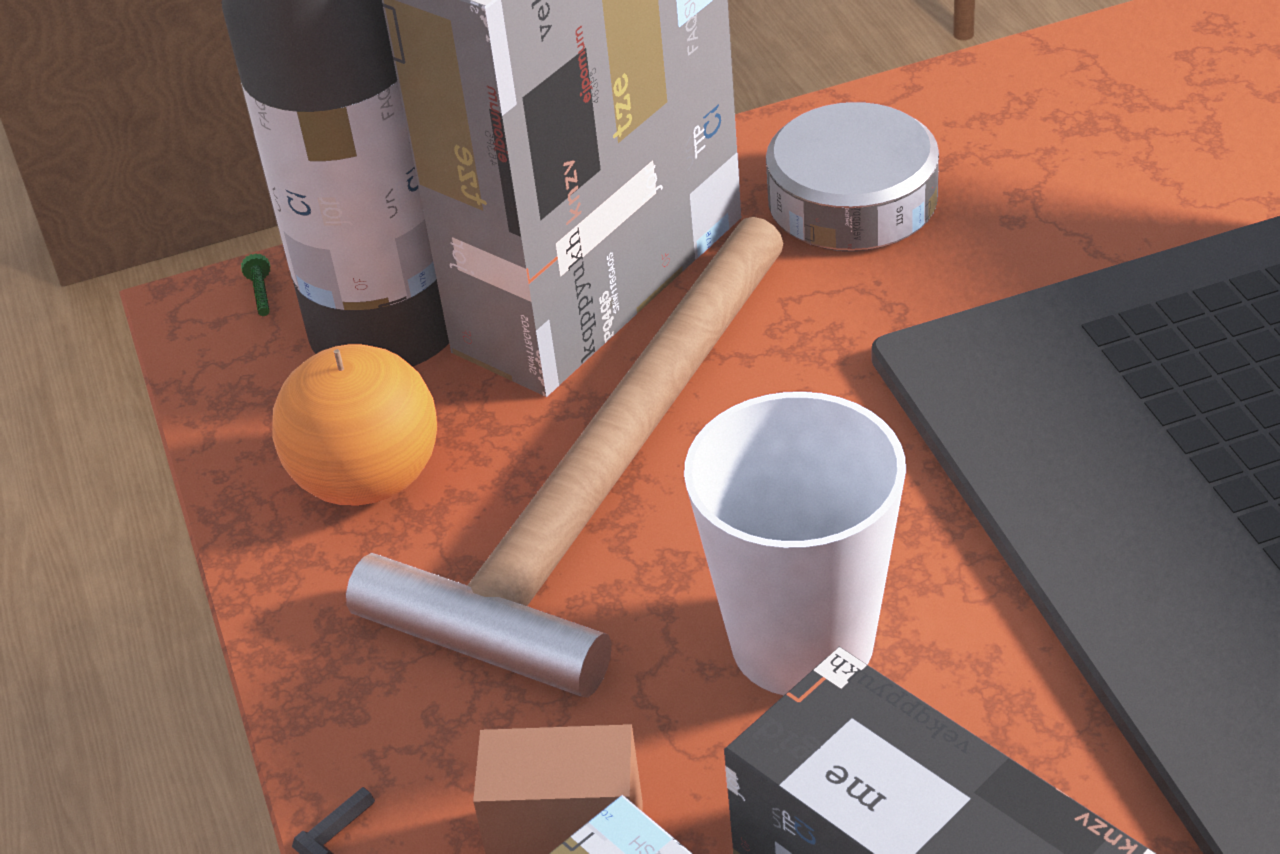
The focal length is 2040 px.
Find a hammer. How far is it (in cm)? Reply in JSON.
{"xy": [567, 501], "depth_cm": 86.1}
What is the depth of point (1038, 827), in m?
0.657
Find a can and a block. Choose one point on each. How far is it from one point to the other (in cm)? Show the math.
Can: at (852, 176), depth ≈ 98.9 cm
Block: at (550, 783), depth ≈ 72.5 cm
Offset in the image plane ≈ 28.2 cm
Depth offset = 98.9 - 72.5 = 26.4 cm
Distance = sqrt(offset in the image plane^2 + depth offset^2) = sqrt(28.2^2 + 26.4^2) = 38.6 cm
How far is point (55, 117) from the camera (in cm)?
240.1
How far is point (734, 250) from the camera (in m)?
0.971
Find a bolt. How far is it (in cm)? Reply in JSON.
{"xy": [257, 274], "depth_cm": 101.4}
